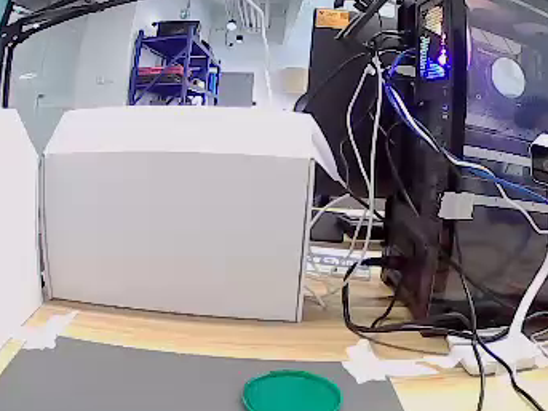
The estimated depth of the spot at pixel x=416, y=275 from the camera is 0.542 m.
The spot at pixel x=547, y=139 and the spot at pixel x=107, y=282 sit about 0.540 m from each other.
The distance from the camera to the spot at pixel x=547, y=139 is 0.398 m.
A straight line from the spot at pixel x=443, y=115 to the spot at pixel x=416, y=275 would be 0.204 m long.
